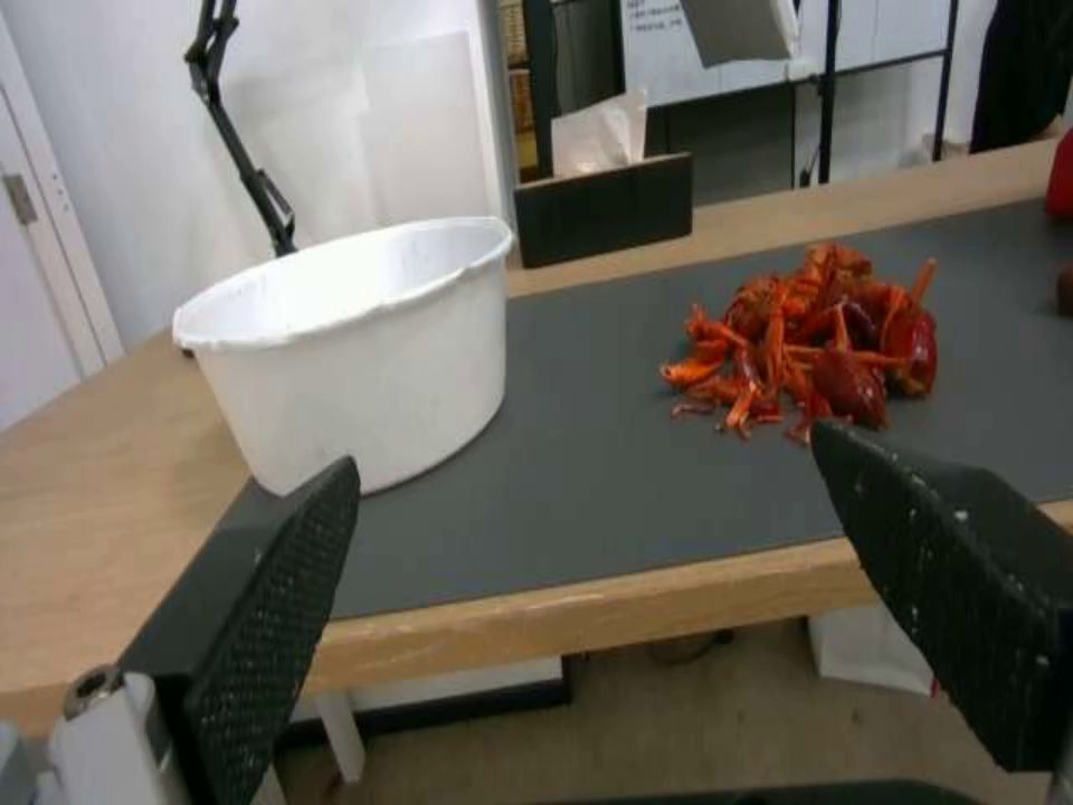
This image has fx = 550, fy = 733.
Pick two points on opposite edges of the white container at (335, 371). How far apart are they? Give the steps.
True size ≈ 17.2 cm
Edges: (222, 409), (504, 315)
Size in pixels = √((504 - 222)² + (409 - 315)²) = 297 px
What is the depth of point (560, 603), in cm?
24.5
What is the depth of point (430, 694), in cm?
110.2
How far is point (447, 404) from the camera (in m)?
0.337
